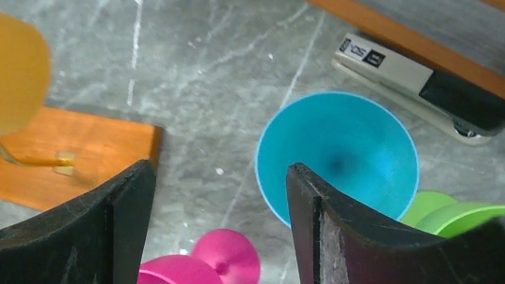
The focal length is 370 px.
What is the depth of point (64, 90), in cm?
45.2
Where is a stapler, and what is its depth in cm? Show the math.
Pixel: (467, 112)
Opposite edges: (339, 48), (501, 129)
Apparent span = sqrt((501 - 339)^2 + (129 - 48)^2) = 181 px
Actual span: about 14.0 cm
Depth = focal length * actual span / apparent span = 370 * 14.0 / 181 = 28.6 cm
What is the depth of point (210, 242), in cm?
37.8
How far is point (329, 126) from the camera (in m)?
0.249
